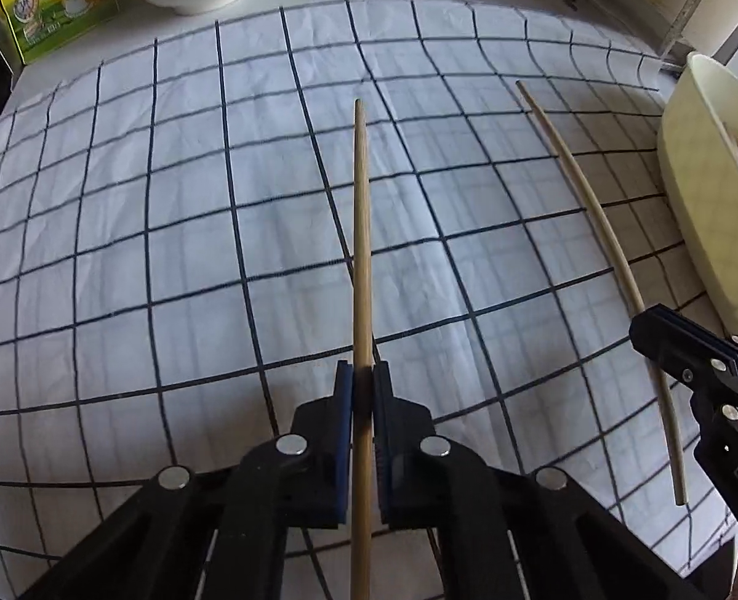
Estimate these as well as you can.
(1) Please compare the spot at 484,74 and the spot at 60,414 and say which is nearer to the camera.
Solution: the spot at 60,414
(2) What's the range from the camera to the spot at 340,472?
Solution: 7.3 cm
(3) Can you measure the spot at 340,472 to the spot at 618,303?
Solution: 17.8 cm
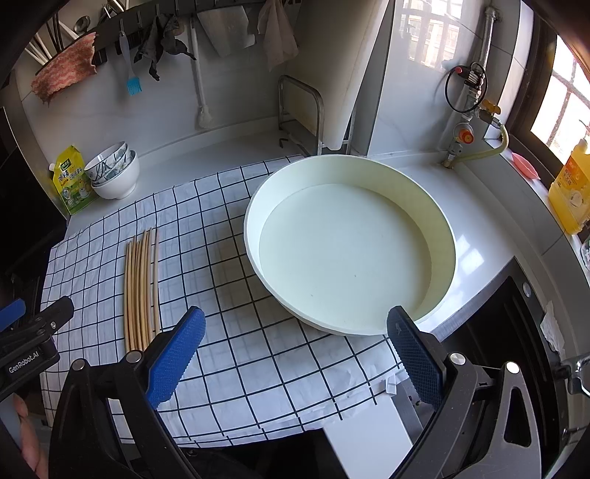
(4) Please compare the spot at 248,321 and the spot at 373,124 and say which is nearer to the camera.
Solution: the spot at 248,321
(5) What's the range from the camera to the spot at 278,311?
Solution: 29.2 cm
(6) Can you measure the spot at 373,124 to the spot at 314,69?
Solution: 15.6 cm
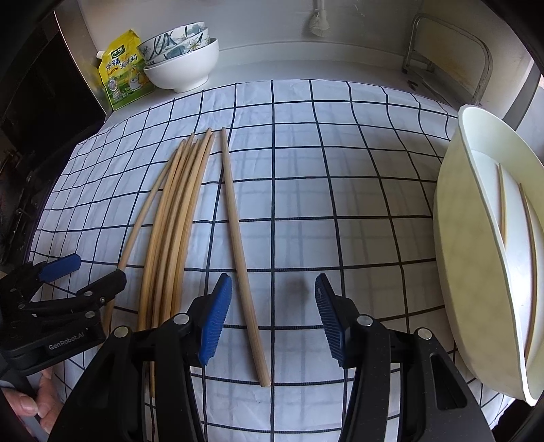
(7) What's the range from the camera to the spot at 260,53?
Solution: 29.9 cm
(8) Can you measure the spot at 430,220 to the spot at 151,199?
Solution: 25.9 cm
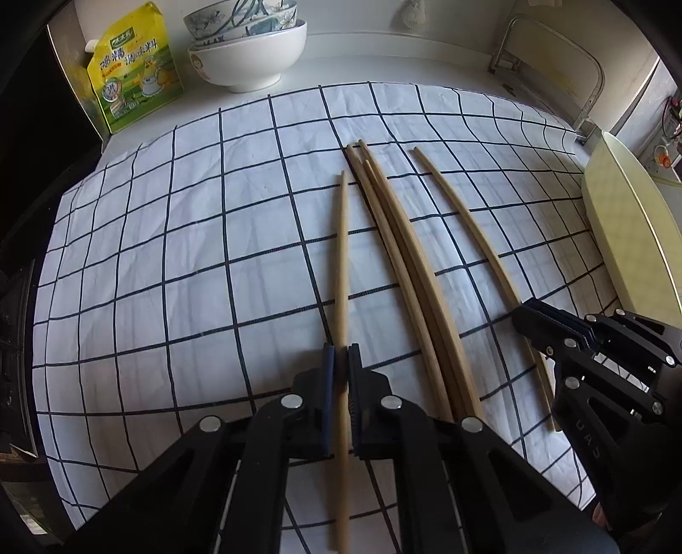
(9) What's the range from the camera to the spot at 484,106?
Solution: 20.5 cm
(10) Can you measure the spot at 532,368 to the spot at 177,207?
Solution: 27.0 cm
